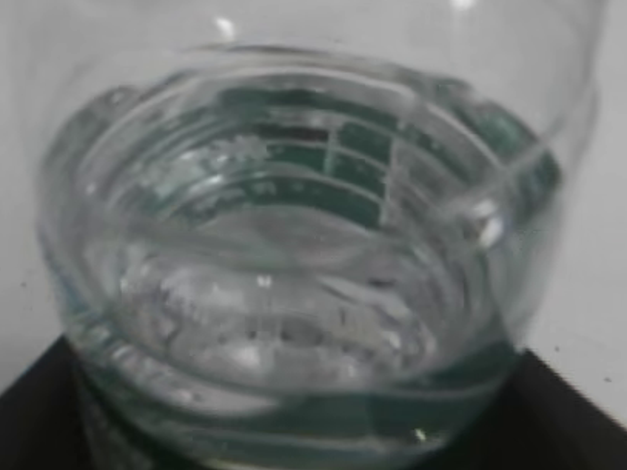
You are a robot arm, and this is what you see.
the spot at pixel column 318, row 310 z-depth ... 17.0 centimetres.
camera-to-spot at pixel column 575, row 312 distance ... 18.7 centimetres.
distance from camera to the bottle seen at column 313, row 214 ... 19.9 centimetres.
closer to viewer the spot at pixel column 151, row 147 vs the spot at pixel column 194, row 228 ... The spot at pixel column 194, row 228.
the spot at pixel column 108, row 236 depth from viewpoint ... 19.7 centimetres.
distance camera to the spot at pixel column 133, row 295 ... 18.0 centimetres.
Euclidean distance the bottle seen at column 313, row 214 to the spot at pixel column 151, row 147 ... 6.2 centimetres.
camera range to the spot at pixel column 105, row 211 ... 20.6 centimetres.
